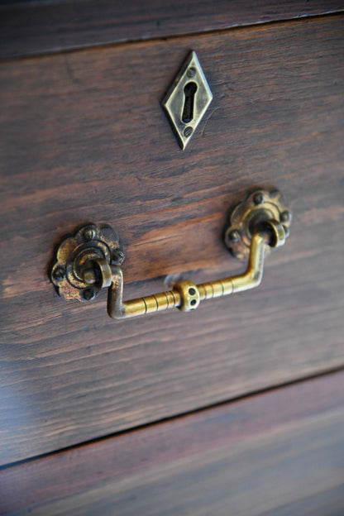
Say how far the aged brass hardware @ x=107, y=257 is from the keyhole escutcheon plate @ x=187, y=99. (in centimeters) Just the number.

8.6

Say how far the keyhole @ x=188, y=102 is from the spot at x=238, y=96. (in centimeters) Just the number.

2.7

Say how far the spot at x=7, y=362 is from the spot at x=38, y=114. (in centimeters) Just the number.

12.5

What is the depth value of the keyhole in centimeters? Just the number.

35.7

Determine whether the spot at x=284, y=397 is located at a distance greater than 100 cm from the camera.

nope

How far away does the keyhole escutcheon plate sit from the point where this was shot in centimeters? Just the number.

35.7

